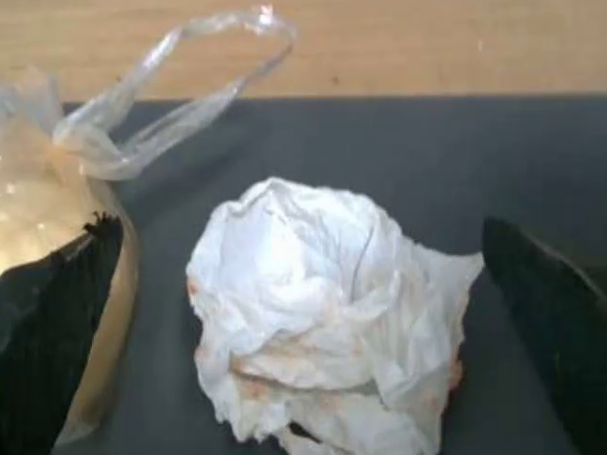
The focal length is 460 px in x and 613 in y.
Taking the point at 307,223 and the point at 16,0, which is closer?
the point at 307,223

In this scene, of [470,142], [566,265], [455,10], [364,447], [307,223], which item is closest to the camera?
[566,265]

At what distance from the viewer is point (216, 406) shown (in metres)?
0.13

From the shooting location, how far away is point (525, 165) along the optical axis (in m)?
0.19

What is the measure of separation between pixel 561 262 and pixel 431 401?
0.153ft

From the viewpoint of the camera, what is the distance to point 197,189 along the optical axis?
0.19 meters

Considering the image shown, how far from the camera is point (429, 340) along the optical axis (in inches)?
5.14

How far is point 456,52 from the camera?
233 mm

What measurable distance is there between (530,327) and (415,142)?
10.4 centimetres

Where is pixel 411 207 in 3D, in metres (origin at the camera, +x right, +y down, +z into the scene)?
(0.042, -0.006, 0.182)

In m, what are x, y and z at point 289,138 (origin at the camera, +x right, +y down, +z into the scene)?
(-0.007, -0.030, 0.206)

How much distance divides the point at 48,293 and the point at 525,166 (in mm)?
177

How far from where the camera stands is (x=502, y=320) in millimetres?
156

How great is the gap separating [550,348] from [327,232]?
0.223 ft

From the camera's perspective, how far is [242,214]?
5.96 inches

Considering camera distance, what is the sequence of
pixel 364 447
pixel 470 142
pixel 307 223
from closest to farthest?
pixel 364 447 → pixel 307 223 → pixel 470 142

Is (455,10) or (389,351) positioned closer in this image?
(389,351)

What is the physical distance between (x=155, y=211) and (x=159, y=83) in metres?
0.07

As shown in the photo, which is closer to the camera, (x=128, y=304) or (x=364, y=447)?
(x=364, y=447)

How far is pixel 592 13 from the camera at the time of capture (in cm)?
24.5

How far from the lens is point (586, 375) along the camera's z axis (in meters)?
0.09

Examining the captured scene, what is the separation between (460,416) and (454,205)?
65 millimetres

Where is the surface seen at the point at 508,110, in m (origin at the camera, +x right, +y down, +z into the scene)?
(0.091, -0.039, 0.208)
